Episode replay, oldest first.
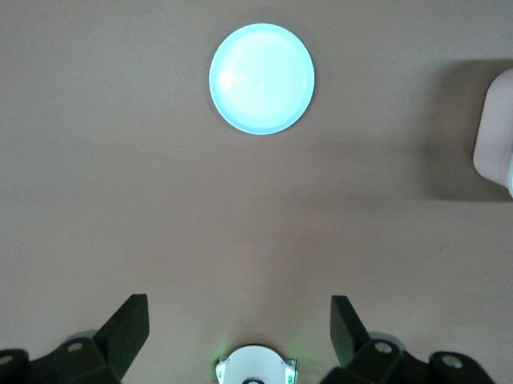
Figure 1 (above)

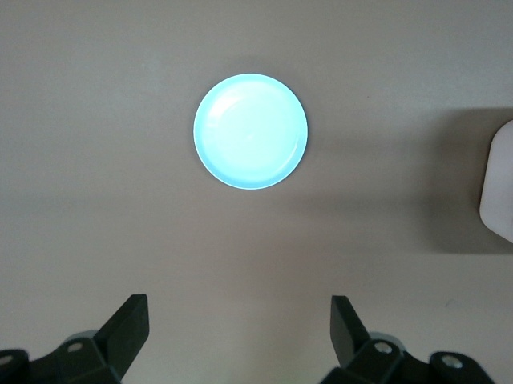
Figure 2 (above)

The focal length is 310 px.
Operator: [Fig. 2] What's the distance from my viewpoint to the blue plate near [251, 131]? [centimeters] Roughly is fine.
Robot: 52
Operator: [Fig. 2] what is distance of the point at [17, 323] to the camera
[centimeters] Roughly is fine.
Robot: 62
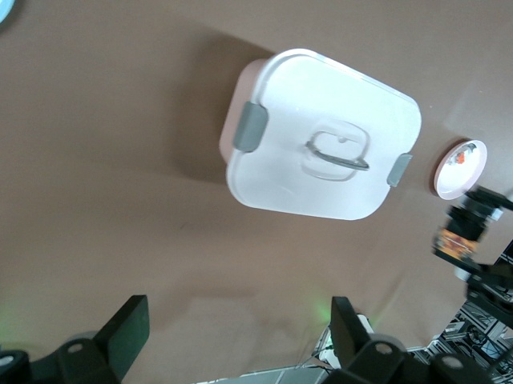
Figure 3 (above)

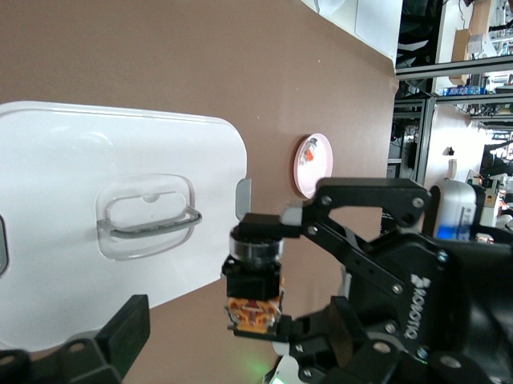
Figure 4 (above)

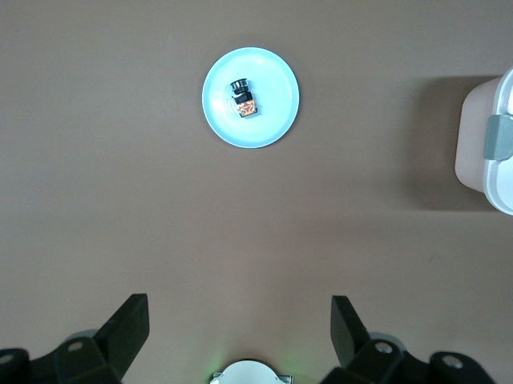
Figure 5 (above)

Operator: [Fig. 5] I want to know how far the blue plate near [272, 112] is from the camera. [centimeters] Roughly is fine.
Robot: 60
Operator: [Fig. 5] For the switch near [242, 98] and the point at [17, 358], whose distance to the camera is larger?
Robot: switch near [242, 98]
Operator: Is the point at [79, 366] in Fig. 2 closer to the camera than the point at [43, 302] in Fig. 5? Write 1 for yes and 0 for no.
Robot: 1
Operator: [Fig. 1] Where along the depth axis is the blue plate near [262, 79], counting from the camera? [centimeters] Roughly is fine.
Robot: 56
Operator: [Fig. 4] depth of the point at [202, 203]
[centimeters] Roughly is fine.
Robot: 42
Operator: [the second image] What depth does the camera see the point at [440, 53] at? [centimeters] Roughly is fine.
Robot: 49
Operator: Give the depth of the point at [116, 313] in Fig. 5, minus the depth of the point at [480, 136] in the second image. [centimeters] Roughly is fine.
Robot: -38
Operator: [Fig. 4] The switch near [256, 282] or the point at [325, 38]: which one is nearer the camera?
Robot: switch near [256, 282]
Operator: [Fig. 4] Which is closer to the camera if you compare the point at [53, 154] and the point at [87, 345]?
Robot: point at [87, 345]
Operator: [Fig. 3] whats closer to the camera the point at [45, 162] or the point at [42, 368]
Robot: point at [42, 368]
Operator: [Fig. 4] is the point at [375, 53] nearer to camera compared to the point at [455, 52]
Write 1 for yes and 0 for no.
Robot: 1
